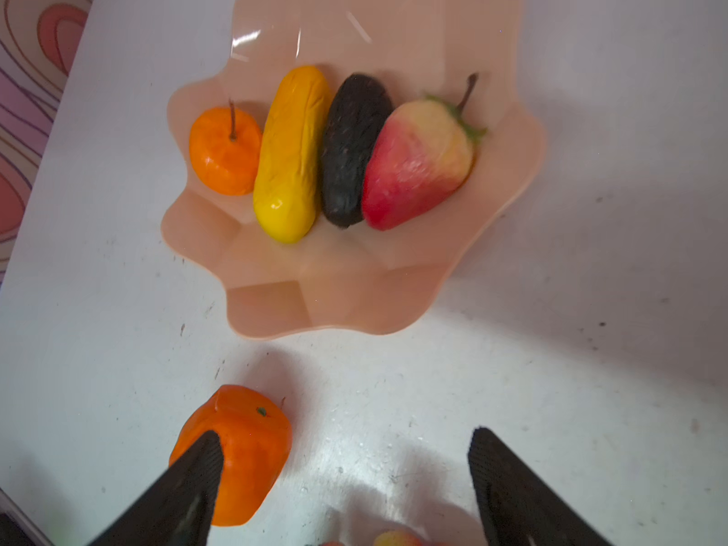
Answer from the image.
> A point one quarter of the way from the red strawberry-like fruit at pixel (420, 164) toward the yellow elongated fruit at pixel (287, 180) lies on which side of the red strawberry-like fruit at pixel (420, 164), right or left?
left
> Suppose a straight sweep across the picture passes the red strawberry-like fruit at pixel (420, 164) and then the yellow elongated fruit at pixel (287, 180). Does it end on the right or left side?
left
